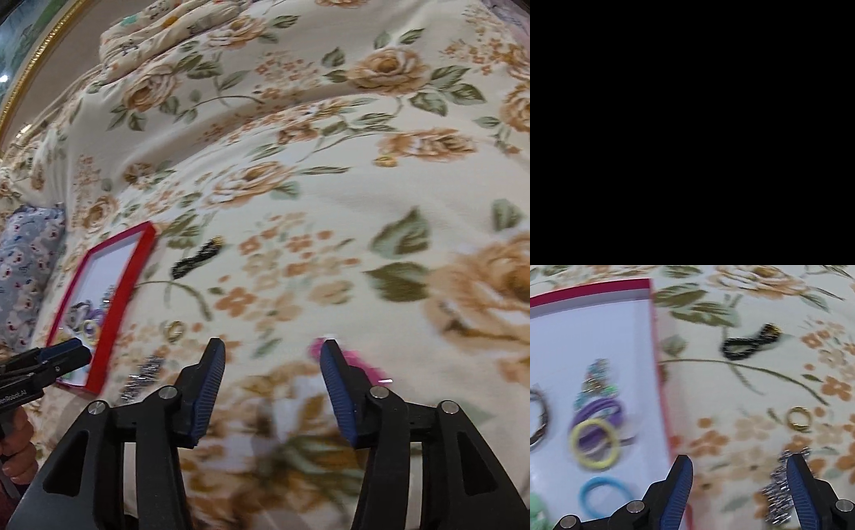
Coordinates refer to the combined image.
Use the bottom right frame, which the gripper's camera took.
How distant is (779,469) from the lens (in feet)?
0.563

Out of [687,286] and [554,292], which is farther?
[687,286]

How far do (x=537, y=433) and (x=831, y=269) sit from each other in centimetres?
57.6

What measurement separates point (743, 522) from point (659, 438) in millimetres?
90

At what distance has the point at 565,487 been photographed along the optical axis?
16.1 centimetres

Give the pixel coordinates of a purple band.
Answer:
(597,407)

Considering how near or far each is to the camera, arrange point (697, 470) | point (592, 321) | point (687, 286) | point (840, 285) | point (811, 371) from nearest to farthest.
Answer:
point (697, 470)
point (811, 371)
point (592, 321)
point (687, 286)
point (840, 285)

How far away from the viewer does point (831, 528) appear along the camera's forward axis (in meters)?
0.060

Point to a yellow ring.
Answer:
[595, 444]

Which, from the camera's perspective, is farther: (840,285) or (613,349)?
(840,285)

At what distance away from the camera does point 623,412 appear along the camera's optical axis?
0.188 metres

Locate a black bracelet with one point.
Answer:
[751, 342]

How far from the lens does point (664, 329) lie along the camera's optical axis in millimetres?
270

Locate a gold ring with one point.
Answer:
(799, 419)

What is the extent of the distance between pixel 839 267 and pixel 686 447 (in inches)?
20.72

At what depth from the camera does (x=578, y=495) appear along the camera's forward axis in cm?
15.9

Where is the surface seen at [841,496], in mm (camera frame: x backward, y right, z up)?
(-149, 113, -79)

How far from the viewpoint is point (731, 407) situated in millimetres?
206

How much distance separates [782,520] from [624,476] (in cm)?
11.9

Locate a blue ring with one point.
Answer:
[601,497]

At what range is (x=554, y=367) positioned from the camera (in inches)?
8.74

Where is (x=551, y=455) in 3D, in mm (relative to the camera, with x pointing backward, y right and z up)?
(-174, -121, -47)
